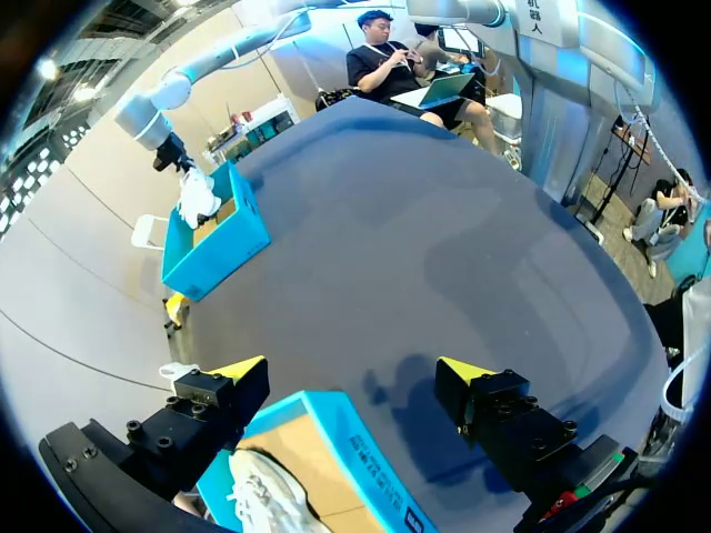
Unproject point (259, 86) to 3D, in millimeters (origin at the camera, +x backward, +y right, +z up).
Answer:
(-1601, -905, 1792)

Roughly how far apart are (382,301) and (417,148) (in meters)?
0.476

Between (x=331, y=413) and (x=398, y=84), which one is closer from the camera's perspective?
(x=331, y=413)

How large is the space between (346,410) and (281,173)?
741 millimetres

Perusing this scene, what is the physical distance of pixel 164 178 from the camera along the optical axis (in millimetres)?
1873

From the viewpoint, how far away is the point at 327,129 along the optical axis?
0.822m

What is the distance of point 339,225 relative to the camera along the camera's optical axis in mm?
544

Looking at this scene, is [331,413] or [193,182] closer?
[331,413]

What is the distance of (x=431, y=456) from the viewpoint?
0.272m

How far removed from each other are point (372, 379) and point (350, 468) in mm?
177

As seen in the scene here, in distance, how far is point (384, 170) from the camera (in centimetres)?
59.4

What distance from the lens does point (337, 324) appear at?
43.1 cm

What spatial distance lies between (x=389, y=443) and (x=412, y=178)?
0.580 metres

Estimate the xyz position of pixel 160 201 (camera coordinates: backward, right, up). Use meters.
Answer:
(-1.909, -2.187, 0.798)

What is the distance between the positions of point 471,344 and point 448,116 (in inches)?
56.36

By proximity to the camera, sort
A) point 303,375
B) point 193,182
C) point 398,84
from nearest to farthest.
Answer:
point 303,375
point 193,182
point 398,84

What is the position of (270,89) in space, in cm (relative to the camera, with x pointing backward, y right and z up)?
(-167.5, -80.8, 178.2)

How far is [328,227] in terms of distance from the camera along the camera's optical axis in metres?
0.553

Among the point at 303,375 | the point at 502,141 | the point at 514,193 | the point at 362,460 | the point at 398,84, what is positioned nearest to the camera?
the point at 362,460

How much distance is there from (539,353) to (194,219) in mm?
793

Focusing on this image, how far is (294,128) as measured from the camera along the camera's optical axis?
932 millimetres

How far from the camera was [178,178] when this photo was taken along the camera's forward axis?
203.3 centimetres

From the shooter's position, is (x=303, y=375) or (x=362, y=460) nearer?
(x=362, y=460)
